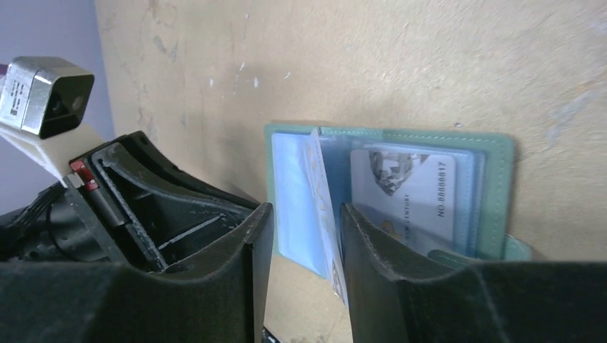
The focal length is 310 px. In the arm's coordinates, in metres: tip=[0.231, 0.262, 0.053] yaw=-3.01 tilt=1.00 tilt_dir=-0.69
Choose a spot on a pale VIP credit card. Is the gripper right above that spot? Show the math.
Pale VIP credit card: pixel (403, 181)
Where the gripper would land: (333, 199)
Gap right in the picture ~ 0.030 m
Gap up in the picture ~ 0.012 m
Picture right, in the arm's axes = (cos(yaw), sin(yaw)) = (cos(-3.01), sin(-3.01)) = (-0.991, -0.131)
Picture up, in the arm's axes = (-sin(yaw), cos(yaw)) = (0.131, -0.991)
Move = gap right * picture right + gap up * picture up = 0.030 * (-0.991, -0.131) + 0.012 * (0.131, -0.991) = (-0.028, -0.016) m
Target = tip + move = (0.231, 0.262) + (-0.028, -0.016) = (0.203, 0.246) m
Distance to move = sqrt((-0.028)**2 + (-0.016)**2) = 0.032 m
Lined up (within 0.02 m)? 0.032 >= 0.02, so no
